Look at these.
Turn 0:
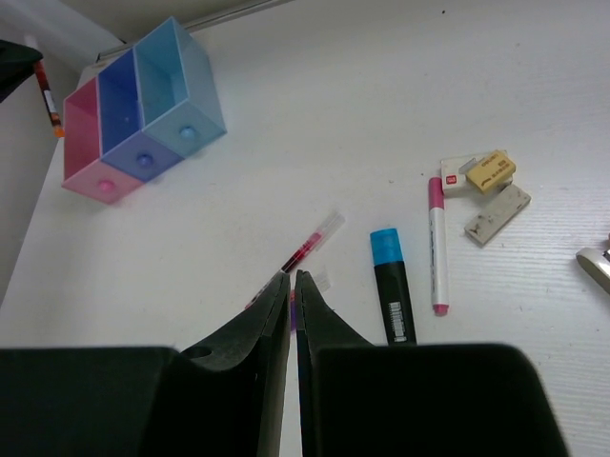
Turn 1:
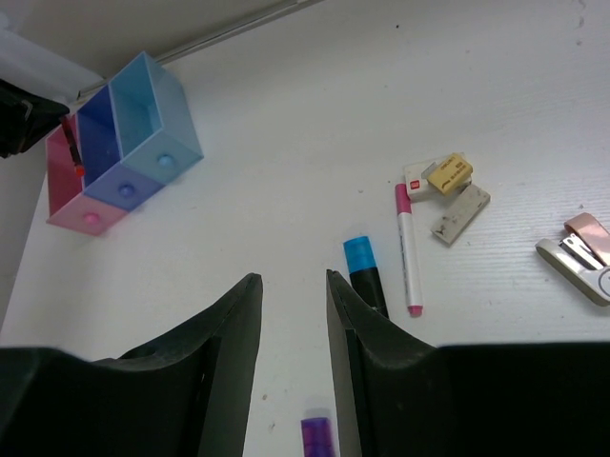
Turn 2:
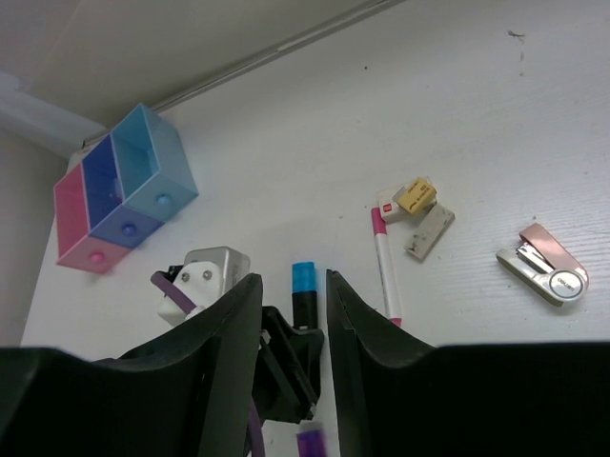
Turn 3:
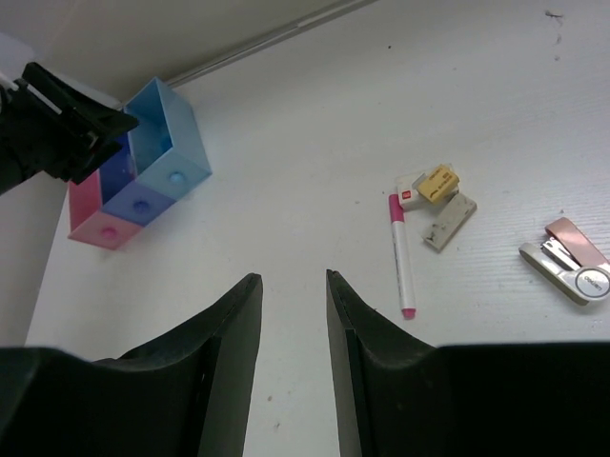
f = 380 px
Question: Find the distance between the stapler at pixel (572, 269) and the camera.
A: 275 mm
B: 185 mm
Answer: A

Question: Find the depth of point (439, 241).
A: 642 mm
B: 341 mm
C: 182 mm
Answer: B

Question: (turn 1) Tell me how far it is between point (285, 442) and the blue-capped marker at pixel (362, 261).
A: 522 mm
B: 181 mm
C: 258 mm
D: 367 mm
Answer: B

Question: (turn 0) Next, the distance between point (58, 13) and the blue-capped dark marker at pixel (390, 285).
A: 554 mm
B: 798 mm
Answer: B

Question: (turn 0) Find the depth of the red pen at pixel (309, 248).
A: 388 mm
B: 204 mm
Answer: A

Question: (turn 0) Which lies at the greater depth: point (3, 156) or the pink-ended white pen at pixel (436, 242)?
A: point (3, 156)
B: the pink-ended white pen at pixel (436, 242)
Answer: A

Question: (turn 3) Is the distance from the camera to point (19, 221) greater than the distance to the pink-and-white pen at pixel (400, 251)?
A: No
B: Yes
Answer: B

